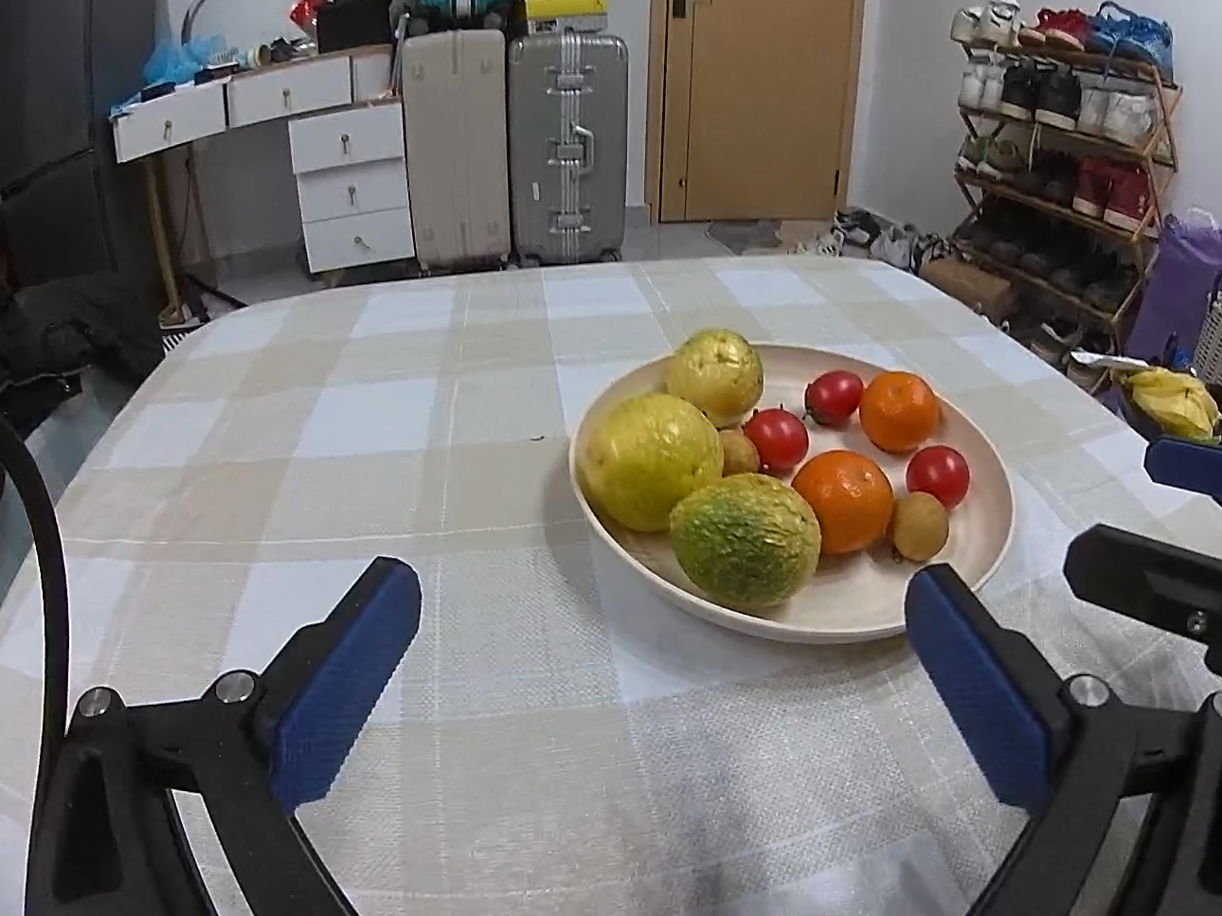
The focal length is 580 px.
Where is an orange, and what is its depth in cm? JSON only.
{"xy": [843, 502], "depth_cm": 20.3}
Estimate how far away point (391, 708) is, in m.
0.156
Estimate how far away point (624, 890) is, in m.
0.113
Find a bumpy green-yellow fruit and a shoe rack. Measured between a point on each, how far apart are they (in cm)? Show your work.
Bumpy green-yellow fruit: at (745, 540), depth: about 17.5 cm
Shoe rack: at (1066, 180), depth: about 121.8 cm
Difference in the image plane: about 123.5 cm
Depth difference = 121.8 - 17.5 = 104.3 cm
Distance = sqrt(difference in the image plane^2 + depth difference^2) = sqrt(123.5^2 + 104.3^2) = 161.7 cm
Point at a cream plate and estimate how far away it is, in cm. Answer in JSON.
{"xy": [980, 559], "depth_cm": 20.3}
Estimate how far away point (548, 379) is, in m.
0.341
